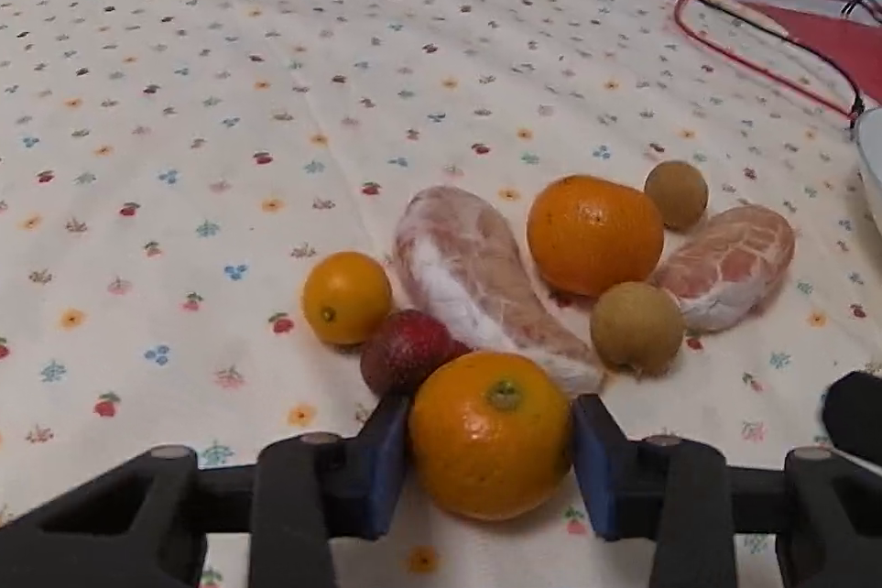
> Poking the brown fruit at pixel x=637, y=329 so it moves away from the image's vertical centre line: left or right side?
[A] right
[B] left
B
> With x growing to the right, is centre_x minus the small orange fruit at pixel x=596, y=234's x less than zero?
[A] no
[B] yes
B
